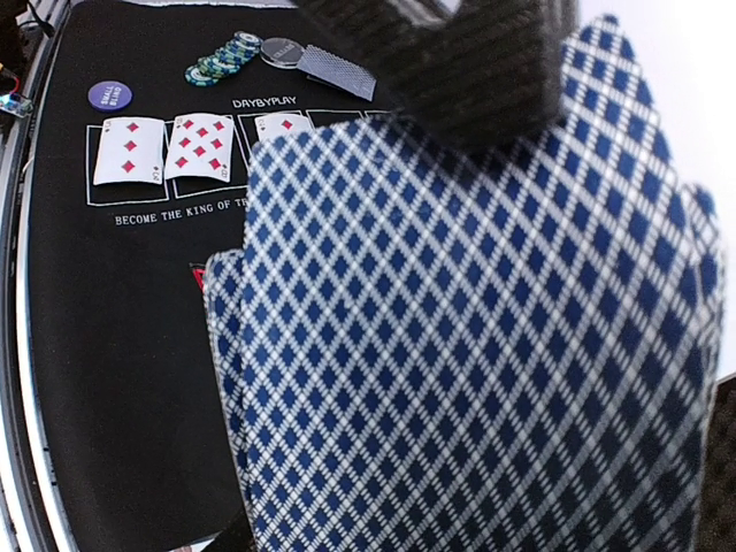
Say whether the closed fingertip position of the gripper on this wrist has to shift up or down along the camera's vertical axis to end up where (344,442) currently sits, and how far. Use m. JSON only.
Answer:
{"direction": "up", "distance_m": 0.031}

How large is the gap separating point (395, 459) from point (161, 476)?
23.1 cm

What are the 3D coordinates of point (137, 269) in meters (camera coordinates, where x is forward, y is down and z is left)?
(0.254, -0.003, 0.171)

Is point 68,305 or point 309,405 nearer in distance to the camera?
point 309,405

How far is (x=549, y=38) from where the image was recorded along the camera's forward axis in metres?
0.04

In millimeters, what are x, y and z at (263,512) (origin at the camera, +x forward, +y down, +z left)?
(49, 35, 16)

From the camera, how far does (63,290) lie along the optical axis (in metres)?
0.21

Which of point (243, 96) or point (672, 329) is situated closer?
point (672, 329)

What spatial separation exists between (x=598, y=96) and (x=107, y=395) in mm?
275

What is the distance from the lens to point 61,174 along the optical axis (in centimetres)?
24.6

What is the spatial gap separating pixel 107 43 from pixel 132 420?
16.18 inches

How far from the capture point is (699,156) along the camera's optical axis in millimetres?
394

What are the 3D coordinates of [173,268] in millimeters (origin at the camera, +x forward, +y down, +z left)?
(270, -4, 148)

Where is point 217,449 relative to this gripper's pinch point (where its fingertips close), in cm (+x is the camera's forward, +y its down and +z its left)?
(13.5, 6.3, 10.2)

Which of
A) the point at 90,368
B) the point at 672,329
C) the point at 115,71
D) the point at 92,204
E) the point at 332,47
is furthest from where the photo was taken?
the point at 332,47

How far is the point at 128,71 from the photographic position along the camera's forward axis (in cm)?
32.7

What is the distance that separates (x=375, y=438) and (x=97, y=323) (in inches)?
10.03

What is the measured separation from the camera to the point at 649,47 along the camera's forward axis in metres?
0.41

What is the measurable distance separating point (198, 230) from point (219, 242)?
2.0 cm

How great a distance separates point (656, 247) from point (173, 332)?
0.909 ft

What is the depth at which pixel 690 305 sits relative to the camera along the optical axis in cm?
3.0

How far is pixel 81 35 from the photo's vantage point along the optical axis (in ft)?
1.04

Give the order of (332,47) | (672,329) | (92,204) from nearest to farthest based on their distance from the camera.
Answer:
(672,329) → (92,204) → (332,47)

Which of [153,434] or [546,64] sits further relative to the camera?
[153,434]

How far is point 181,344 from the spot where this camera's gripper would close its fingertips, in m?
0.20

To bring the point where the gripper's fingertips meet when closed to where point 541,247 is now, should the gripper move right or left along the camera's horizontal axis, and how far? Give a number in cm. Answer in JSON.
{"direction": "right", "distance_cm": 1.7}

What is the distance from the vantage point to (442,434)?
44 millimetres
